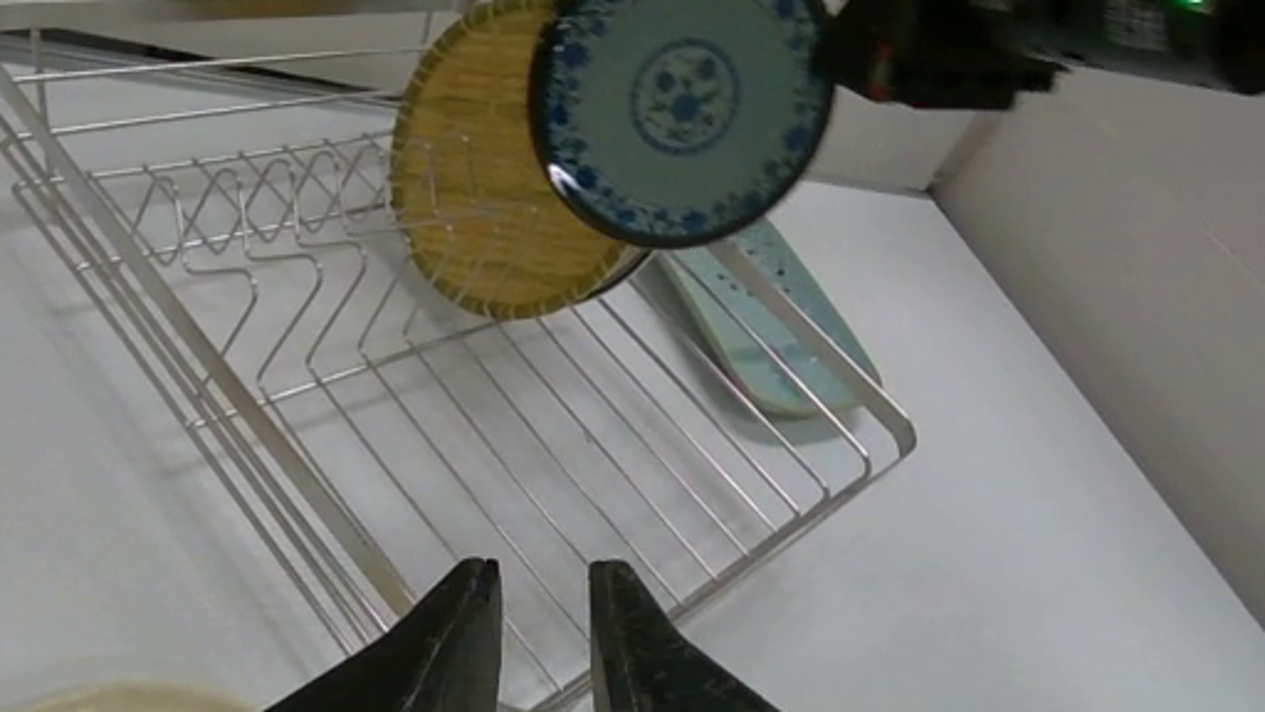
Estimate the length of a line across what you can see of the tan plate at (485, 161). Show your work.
Physical size ≈ 17.3 cm
Edges: (449, 31), (547, 313)
Size in pixels = √((547 - 449)² + (313 - 31)²) = 299 px
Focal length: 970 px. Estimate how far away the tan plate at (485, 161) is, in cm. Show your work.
Distance = focal length × physical size / size in pixels = 970 × 17.3 / 299 = 56.1 cm
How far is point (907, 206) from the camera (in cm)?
95.1
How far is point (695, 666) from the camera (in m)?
0.10
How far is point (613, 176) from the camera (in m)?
0.47
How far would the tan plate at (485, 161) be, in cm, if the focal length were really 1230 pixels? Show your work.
Distance = focal length × physical size / size in pixels = 1230 × 17.3 / 299 = 71.2 cm
